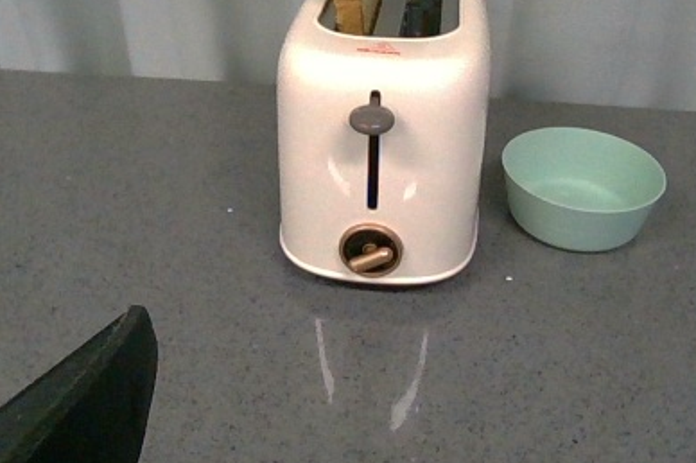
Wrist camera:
[request] Measure how far the toaster seen at (381,112) is from the gripper's fingertips. Reply in plain English.
[reply] The Euclidean distance from the gripper fingertips to the toaster seen at (381,112) is 287 mm.
